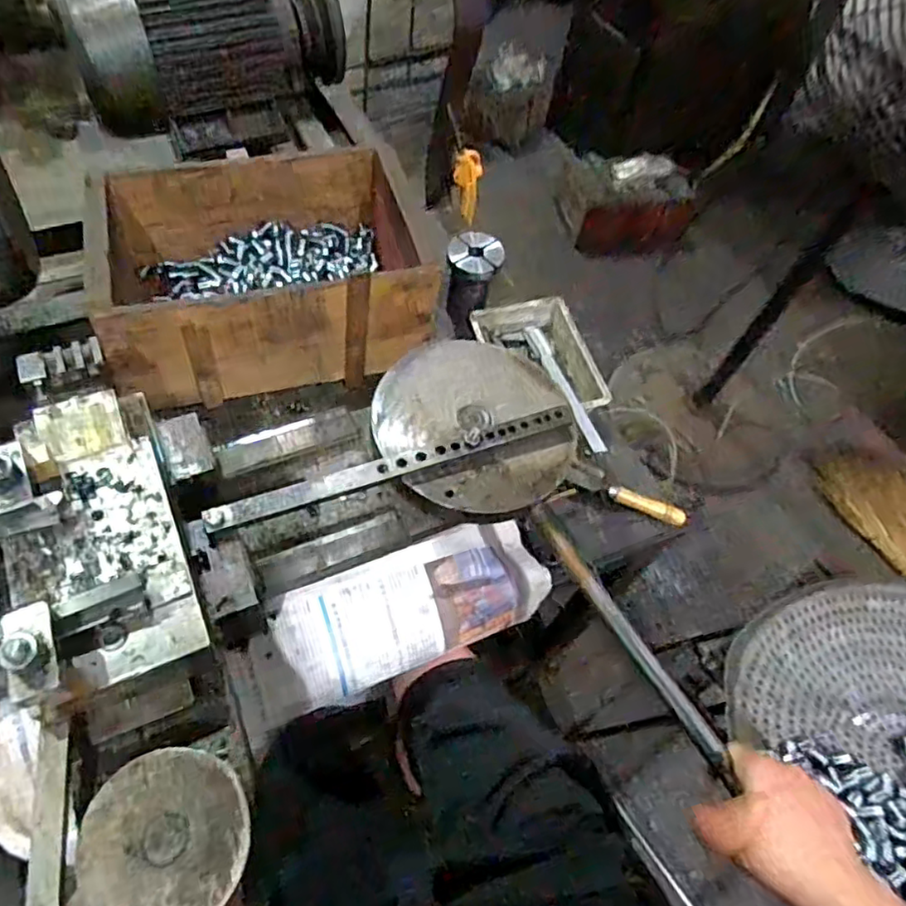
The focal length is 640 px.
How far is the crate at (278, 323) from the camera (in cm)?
76.4
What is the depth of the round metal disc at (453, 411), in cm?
59.1
